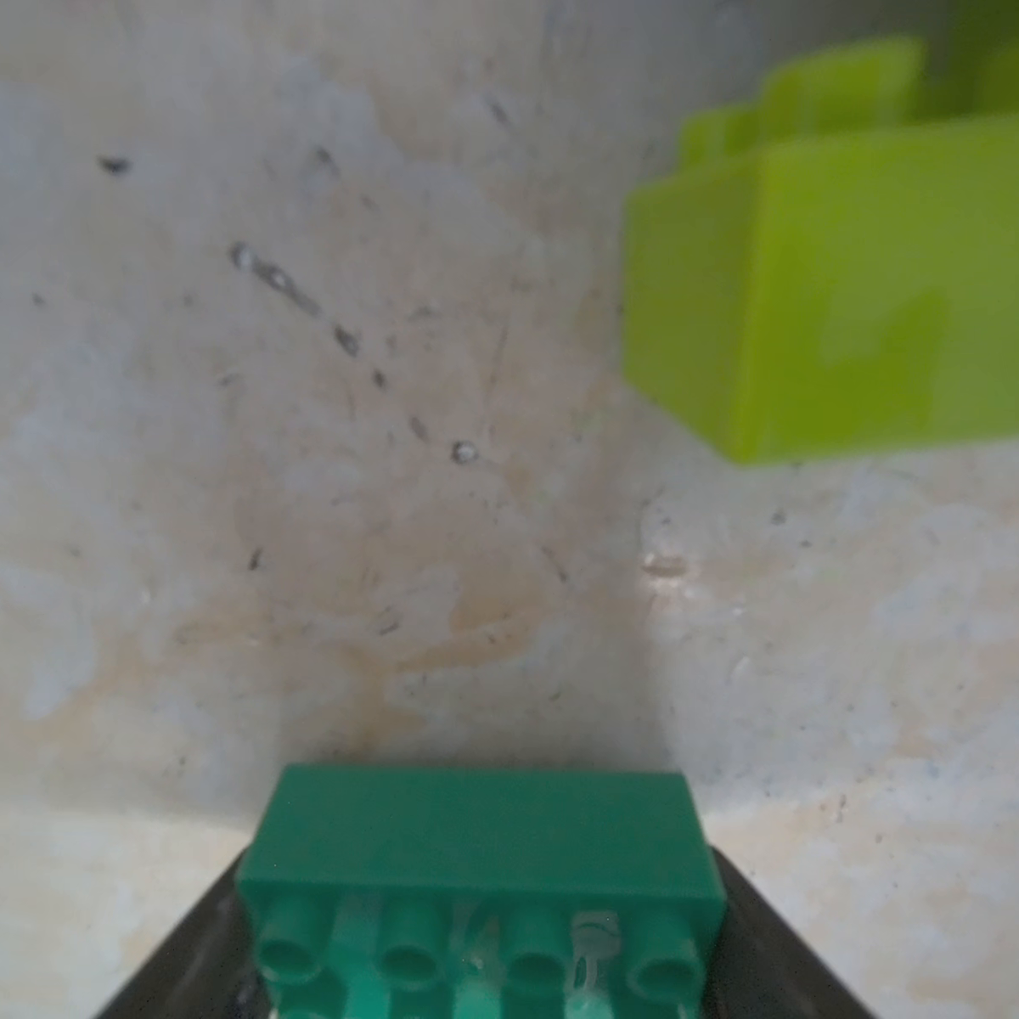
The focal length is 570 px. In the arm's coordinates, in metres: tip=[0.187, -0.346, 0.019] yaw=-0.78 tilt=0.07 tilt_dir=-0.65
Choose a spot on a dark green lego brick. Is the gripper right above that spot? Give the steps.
Dark green lego brick: at (480, 830)
Where the gripper would land: (465, 863)
Gap right in the image ≈ 0.002 m
Gap up in the image ≈ 0.020 m
Image right, in the arm's axes = (cos(yaw), sin(yaw)) = (cos(-0.78), sin(-0.78)) = (0.711, -0.703)
Image up, in the arm's axes = (-sin(yaw), cos(yaw)) = (0.703, 0.711)
Move = gap right * image right + gap up * image up = 0.002 * (0.711, -0.703) + 0.020 * (0.703, 0.711) = (0.015, 0.013) m
New position = tip + move = (0.187, -0.346) + (0.015, 0.013) = (0.202, -0.333) m
Distance to move = sqrt(0.015^2 + 0.013^2) = 0.01985 m
Lined up (within 0.02 m)? 0.01985 < 0.02, so yes
